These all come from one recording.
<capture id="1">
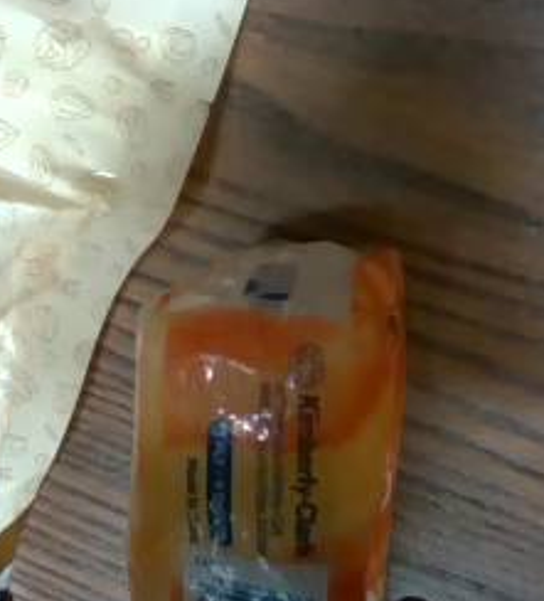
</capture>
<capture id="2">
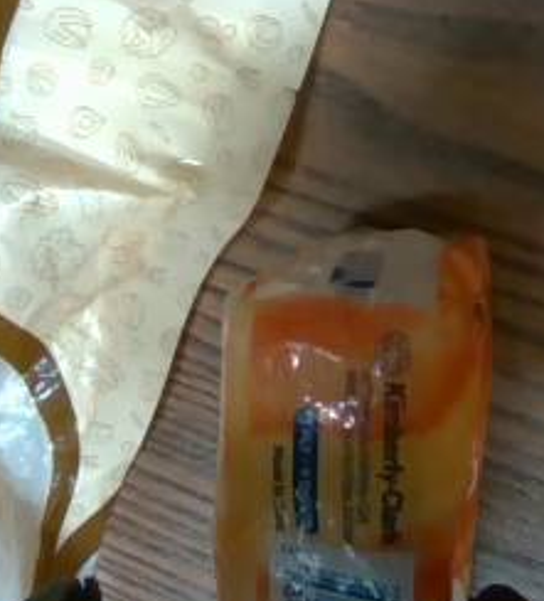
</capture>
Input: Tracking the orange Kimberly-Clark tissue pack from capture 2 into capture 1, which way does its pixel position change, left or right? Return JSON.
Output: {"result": "left"}
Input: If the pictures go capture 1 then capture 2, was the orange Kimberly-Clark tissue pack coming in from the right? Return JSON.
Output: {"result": "no"}
